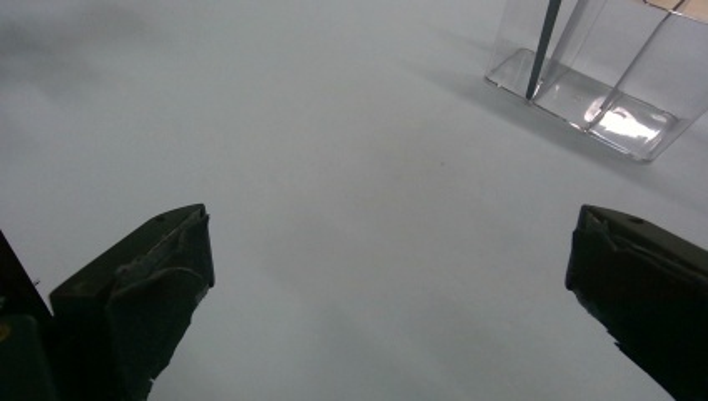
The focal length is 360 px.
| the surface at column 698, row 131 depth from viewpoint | 24.8 cm |
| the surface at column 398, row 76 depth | 29.2 cm |
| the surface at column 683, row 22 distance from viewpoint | 18.3 cm |
